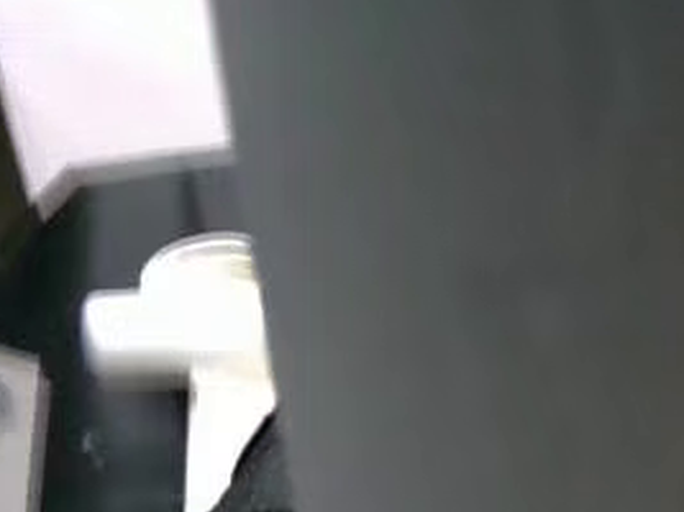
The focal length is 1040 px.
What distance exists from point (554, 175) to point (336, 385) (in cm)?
2.5

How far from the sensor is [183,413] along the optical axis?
0.409m

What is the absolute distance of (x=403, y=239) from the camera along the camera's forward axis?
0.069 meters

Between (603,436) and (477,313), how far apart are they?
12 millimetres

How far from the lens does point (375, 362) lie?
0.073m

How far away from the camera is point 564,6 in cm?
5.9

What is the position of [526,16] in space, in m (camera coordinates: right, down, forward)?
(0.011, -0.014, 0.060)

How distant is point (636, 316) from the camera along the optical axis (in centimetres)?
6.4

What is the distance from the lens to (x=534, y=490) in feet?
0.232

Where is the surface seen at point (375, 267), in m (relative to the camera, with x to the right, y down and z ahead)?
(0.002, 0.001, 0.071)

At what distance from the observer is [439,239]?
67 millimetres

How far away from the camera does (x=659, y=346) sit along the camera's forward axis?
64 mm

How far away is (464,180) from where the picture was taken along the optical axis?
6.5 centimetres

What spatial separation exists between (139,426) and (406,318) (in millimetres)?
347

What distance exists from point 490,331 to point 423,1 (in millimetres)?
22

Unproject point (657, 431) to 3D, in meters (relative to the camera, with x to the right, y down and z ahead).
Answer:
(0.021, 0.012, 0.066)
